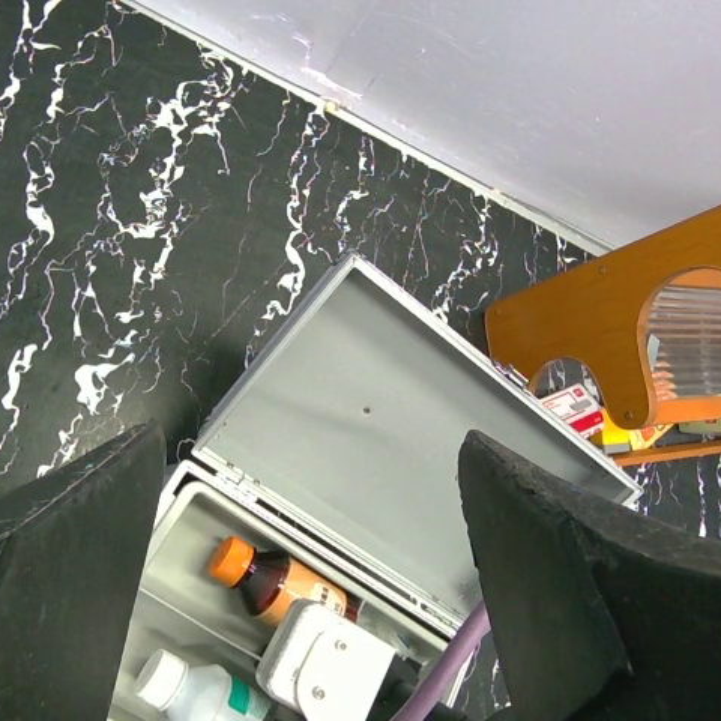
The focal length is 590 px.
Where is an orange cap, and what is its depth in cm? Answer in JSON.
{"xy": [230, 562], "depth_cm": 36.7}
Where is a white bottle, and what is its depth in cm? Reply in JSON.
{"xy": [191, 694], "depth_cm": 33.9}
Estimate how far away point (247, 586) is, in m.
0.37
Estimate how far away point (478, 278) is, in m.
0.65
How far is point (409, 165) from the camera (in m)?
0.64
